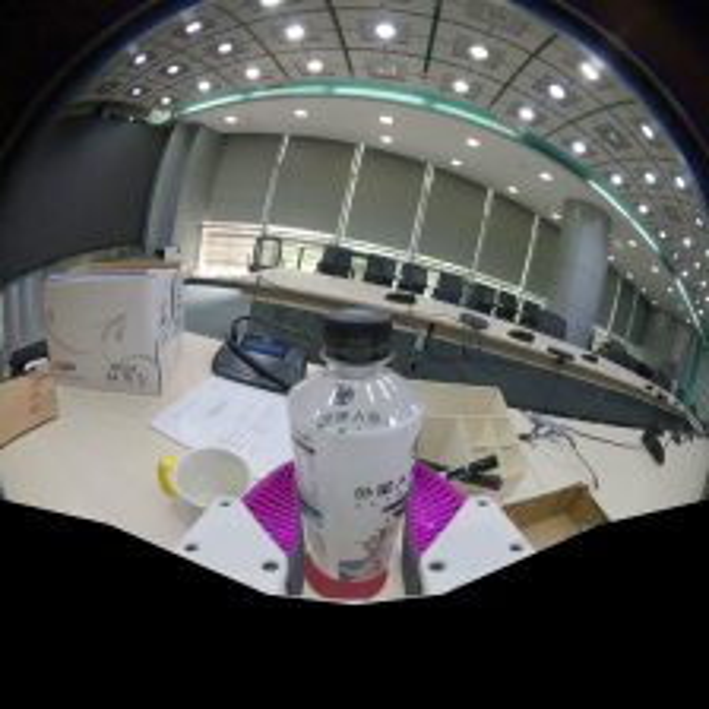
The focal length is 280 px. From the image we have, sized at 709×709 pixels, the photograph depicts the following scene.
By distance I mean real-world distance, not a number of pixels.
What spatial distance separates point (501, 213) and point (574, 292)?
2.278m

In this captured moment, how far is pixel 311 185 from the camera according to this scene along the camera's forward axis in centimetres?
418.0

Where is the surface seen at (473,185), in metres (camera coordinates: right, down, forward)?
(2.204, -3.163, 4.153)

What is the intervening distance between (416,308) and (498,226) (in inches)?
158.29

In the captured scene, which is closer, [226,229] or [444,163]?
[444,163]

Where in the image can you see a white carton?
(112, 321)

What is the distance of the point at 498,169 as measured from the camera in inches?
127.29

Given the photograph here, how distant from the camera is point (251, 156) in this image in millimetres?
3862

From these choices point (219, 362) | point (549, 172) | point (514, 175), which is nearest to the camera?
point (219, 362)

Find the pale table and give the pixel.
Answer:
[96,476]

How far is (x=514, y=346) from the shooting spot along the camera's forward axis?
164.8cm

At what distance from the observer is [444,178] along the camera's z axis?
4154 mm

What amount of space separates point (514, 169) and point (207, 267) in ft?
18.510

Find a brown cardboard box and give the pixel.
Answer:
(558, 511)

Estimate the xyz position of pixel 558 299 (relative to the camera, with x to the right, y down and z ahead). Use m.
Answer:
(2.994, -0.797, 3.212)

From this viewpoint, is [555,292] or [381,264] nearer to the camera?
[555,292]

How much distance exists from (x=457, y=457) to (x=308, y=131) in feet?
17.270

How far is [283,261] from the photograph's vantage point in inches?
180.58

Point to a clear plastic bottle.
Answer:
(352, 460)

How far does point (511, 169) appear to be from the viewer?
303.3 centimetres

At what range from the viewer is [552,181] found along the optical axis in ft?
8.862
